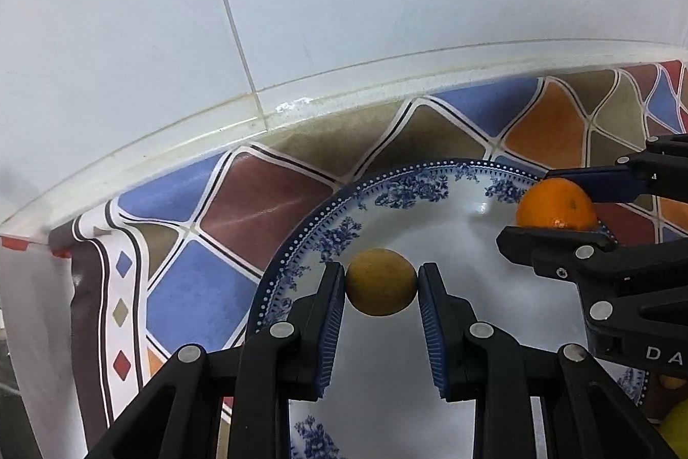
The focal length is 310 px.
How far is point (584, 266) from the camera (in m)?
0.086
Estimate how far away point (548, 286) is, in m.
0.151
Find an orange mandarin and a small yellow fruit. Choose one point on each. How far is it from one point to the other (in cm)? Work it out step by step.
Orange mandarin: pixel (556, 204), depth ≈ 12.0 cm
Small yellow fruit: pixel (381, 280), depth ≈ 11.3 cm
Difference in the image plane ≈ 8.0 cm
Depth difference = 12.0 − 11.3 = 0.7 cm
Distance = √(difference in the image plane² + depth difference²) = √(8.0² + 0.7²) = 8.0 cm
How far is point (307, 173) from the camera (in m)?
0.185
